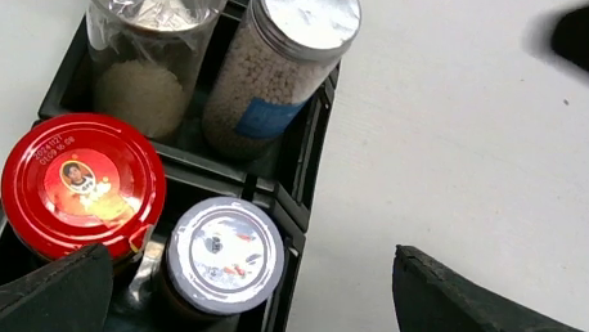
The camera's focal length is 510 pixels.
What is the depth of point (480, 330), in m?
0.087
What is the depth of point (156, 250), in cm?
34.2
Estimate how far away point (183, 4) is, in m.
0.228
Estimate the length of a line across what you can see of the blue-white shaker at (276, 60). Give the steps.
Physical size: about 5.3 cm
Edge pixels: (233, 39), (321, 82)
Size in the image = sqrt((321 - 233)^2 + (82 - 39)^2) = 98 px
